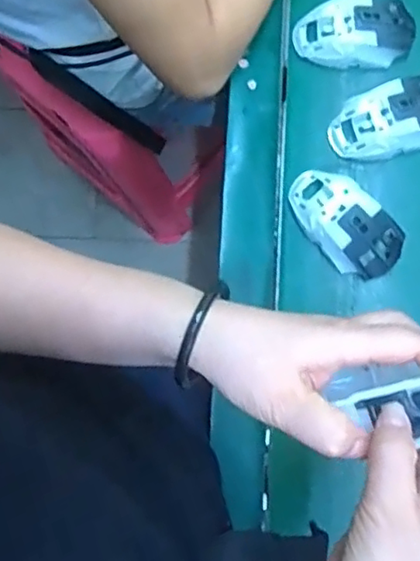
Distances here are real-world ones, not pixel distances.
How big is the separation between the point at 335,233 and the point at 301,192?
54mm

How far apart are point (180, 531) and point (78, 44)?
0.51 metres

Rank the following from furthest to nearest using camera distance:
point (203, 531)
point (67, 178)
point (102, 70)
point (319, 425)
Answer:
point (67, 178), point (102, 70), point (203, 531), point (319, 425)

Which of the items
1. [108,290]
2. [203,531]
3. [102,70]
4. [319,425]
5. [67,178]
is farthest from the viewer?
[67,178]

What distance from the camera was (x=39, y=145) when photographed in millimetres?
1459

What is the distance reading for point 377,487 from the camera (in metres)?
0.28

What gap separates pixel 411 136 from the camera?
1.734 feet

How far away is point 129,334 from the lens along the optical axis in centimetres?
32.8

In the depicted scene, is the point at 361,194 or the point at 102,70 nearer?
the point at 361,194

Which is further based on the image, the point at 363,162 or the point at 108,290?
the point at 363,162

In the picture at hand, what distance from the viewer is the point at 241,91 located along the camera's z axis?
1.886 feet

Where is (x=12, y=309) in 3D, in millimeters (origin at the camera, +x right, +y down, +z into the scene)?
(-104, 14, 336)

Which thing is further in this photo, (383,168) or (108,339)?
(383,168)

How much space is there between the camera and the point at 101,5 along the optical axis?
464 millimetres

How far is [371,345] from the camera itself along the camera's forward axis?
1.007 feet

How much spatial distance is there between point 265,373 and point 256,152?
31.4cm

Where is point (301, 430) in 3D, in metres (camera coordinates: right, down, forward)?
(0.045, 0.071, 0.296)

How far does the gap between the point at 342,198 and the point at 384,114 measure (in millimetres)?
89

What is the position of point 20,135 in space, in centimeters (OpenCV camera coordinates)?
(-44.8, -34.9, 145.7)

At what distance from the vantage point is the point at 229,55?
1.758 feet

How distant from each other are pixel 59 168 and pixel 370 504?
4.234 ft

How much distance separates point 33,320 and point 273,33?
0.39m

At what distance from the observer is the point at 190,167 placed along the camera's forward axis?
1166mm
